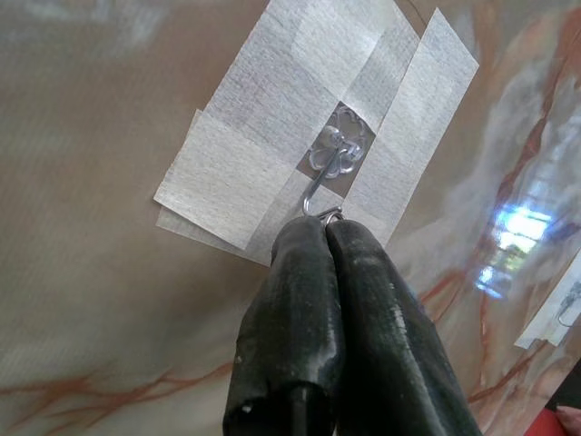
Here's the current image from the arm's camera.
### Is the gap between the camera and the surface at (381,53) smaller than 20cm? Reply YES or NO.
YES

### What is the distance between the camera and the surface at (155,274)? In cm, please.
11

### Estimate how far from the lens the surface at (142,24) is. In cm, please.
8

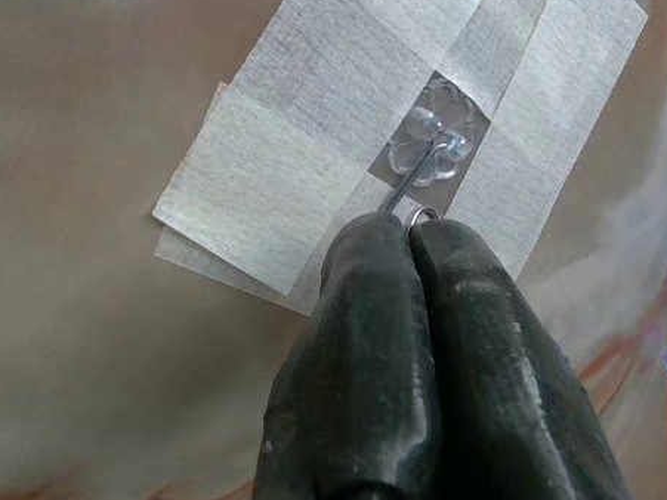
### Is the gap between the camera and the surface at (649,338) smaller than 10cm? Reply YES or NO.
NO

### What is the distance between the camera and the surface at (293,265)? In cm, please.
12

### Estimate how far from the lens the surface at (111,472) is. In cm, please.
12

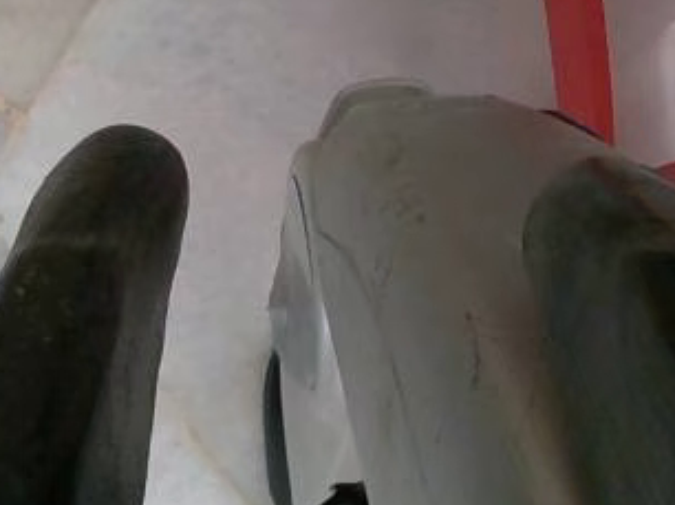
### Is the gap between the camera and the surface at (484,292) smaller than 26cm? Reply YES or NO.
YES

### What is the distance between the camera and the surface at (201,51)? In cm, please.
54

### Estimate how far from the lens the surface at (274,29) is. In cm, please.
55

